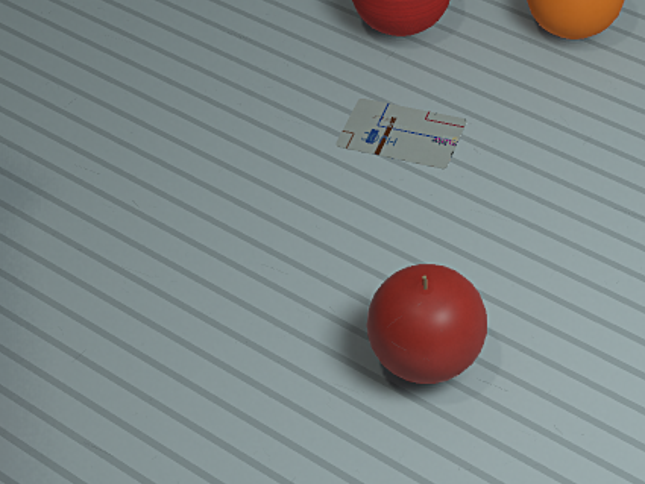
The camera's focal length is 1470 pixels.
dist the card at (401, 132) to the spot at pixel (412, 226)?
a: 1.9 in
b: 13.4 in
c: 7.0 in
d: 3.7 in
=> d: 3.7 in
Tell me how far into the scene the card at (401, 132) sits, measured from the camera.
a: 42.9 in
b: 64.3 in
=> a: 42.9 in
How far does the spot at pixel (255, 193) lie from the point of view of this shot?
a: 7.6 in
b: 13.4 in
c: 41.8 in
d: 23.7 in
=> c: 41.8 in
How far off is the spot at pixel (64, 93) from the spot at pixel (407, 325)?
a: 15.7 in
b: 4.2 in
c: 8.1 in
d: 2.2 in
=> a: 15.7 in
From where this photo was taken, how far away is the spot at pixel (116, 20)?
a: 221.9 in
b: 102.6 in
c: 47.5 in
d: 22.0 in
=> c: 47.5 in
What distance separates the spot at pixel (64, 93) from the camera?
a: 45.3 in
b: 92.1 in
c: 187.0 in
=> a: 45.3 in
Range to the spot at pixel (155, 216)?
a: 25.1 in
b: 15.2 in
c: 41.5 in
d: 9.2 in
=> c: 41.5 in
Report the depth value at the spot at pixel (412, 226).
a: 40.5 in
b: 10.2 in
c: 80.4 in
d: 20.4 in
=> a: 40.5 in
